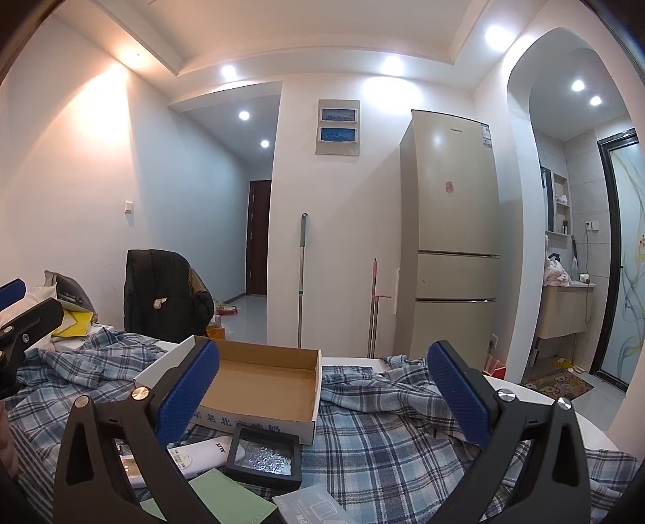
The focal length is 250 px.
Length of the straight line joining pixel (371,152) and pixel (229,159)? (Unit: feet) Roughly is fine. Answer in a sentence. My estimate is 9 ft.
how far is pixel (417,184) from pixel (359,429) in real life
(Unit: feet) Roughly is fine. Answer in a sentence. They're about 4 ft apart.
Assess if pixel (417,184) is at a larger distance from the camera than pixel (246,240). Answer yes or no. no
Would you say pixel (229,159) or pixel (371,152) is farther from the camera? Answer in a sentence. It would be pixel (229,159).
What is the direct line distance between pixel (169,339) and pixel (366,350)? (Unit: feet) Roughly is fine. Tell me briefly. Straight line: 4 ft.
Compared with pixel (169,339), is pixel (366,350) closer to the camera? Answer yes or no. no
